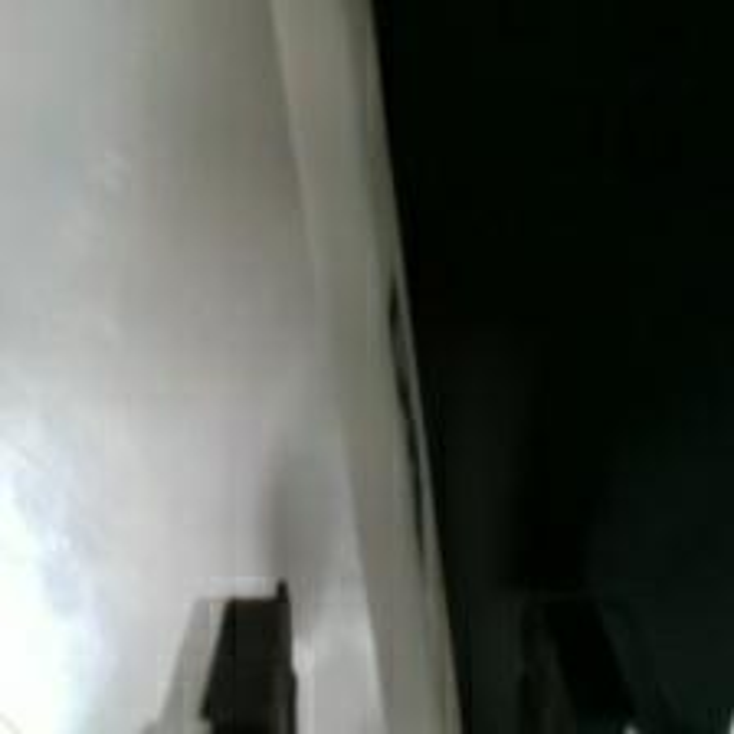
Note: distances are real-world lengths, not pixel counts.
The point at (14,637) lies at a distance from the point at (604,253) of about twelve centimetres.
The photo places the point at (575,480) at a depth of nine centimetres.
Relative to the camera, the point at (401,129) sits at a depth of eight centimetres.
